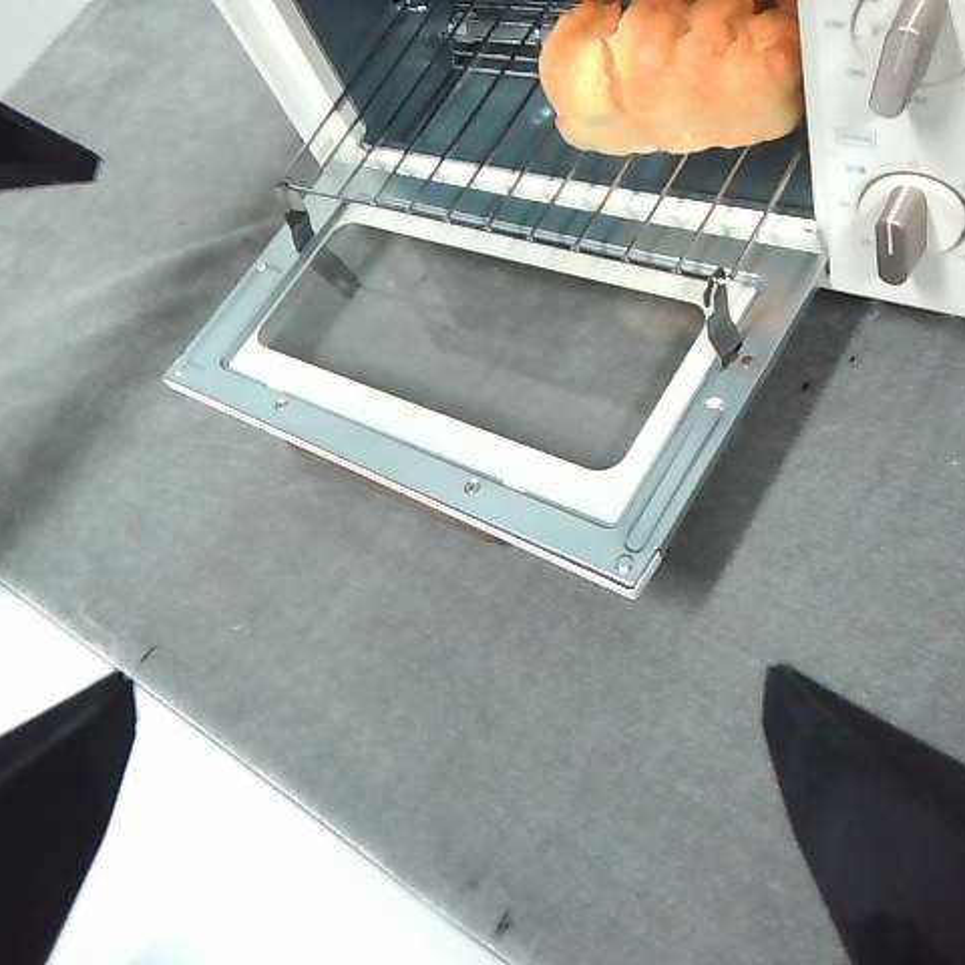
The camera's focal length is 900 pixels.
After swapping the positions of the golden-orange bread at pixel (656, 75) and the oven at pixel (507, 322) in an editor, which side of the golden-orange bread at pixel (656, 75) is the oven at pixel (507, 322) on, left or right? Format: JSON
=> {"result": "right"}
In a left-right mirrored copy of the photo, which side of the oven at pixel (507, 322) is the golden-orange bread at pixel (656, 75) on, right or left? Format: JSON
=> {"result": "left"}
